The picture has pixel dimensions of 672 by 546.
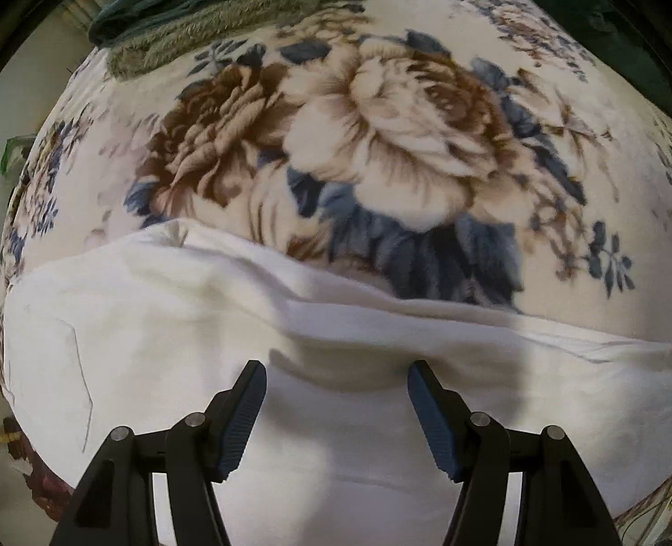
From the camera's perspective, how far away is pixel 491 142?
158 millimetres

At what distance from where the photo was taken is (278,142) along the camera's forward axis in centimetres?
17.1

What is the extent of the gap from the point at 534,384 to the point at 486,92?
0.224m

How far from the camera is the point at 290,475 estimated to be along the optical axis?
132 mm

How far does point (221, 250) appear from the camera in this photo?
0.160m

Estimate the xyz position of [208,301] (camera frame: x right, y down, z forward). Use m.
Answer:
(-0.076, 0.016, 0.153)

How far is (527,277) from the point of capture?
0.140 m

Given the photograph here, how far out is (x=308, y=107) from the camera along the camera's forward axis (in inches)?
6.88

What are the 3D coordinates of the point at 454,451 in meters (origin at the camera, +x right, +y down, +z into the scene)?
(0.033, 0.049, 0.060)

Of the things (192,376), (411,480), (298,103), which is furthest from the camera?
(298,103)

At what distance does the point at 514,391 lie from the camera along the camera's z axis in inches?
5.16

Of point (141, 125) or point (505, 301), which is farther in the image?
point (141, 125)

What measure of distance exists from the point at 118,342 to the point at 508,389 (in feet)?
0.898

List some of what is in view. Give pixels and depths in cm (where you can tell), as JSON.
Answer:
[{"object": "floral blanket", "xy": [401, 134], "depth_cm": 16.4}, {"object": "grey-green fuzzy throw", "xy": [207, 27]}]

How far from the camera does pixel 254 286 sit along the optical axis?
0.147 metres

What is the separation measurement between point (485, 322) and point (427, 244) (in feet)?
0.182

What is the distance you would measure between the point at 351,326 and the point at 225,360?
79 mm
